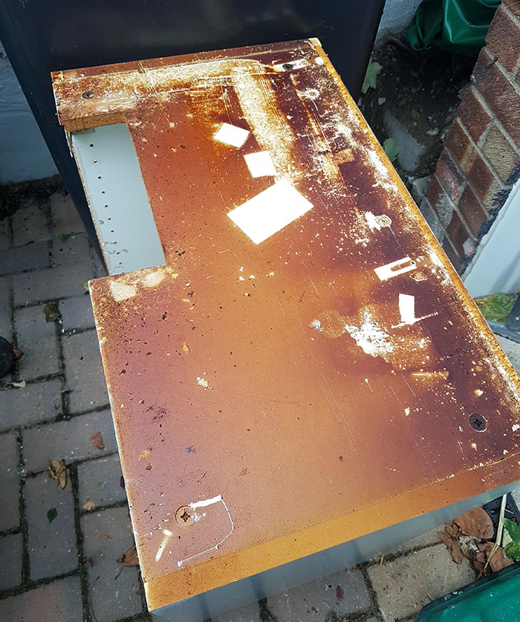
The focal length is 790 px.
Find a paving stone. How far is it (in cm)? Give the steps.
Position in the image: (107, 565)
Endpoints: (104, 510), (116, 619)
Size in the image = √((116 − 104)² + (619 − 510)²) = 110 px
True size ≈ 17.2 cm
Distance from the camera = focal length × true size ÷ size in the image = 790 × 17.2 ÷ 110 = 123.5 cm
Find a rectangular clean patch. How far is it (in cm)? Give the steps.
Position in the image: (270, 211)
Endpoints: (237, 226), (303, 196)
Size in the image = √((303 − 237)² + (226 − 196)²) = 72 px
True size ≈ 8.7 cm
Distance from the camera = focal length × true size ÷ size in the image = 790 × 8.7 ÷ 72 = 95.5 cm
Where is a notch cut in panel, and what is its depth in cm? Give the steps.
Position in the image: (118, 198)
Endpoints: (96, 128), (139, 269)
Size in the image = √((139 − 96)² + (269 − 128)²) = 147 px
True size ≈ 20.2 cm
Distance from the camera = focal length × true size ÷ size in the image = 790 × 20.2 ÷ 147 = 108.6 cm
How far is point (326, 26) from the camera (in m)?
1.140
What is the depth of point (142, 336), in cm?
86.2
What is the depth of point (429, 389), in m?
0.846
